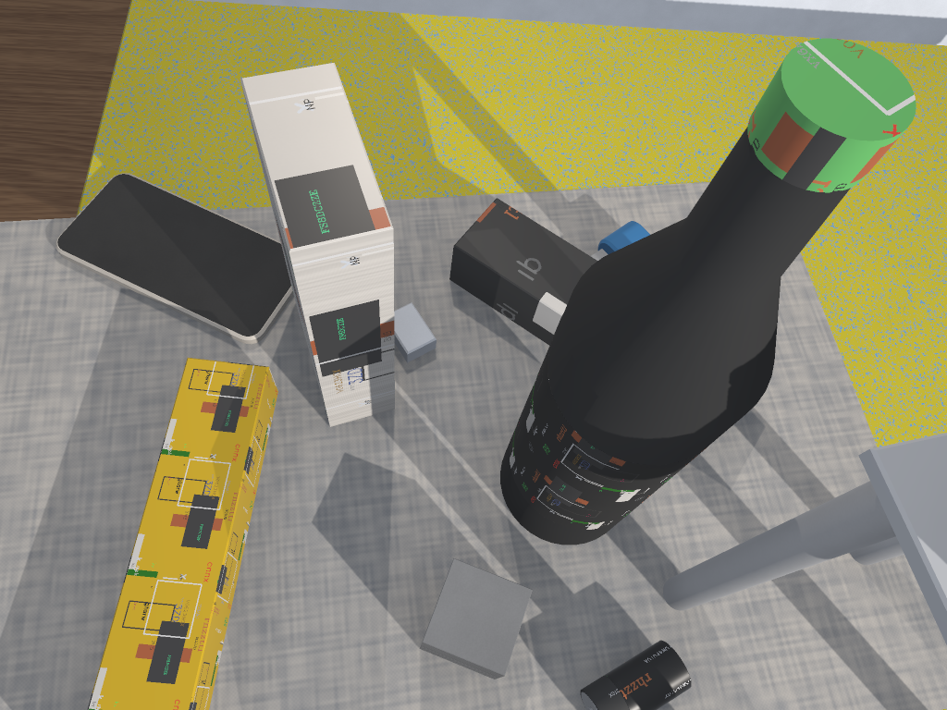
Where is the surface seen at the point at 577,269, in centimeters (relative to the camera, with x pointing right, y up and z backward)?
(6.3, 5.2, -44.5)

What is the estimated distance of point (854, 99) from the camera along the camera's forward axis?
0.16m

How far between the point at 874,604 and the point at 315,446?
1.082ft

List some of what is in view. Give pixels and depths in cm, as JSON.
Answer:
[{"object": "bottle", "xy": [695, 302], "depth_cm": 21.3}, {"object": "phone", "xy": [181, 257], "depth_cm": 46.0}]

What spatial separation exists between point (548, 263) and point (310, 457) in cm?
18.2

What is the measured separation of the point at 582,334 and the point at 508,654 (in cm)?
17.7

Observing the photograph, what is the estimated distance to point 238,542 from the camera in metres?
0.38

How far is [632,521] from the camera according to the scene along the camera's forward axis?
0.42m

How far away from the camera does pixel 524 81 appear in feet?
1.86

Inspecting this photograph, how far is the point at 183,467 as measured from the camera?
37.4cm

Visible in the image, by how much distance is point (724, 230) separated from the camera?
0.627 feet

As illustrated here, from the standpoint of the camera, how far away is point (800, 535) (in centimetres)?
26.7

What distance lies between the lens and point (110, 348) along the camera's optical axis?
438 mm

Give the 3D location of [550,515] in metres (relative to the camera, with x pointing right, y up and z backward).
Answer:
(0.039, -0.081, -0.370)

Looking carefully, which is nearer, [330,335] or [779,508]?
[330,335]

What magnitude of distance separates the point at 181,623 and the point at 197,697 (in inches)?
1.33

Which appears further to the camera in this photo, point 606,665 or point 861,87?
point 606,665

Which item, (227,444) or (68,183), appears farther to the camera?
(68,183)
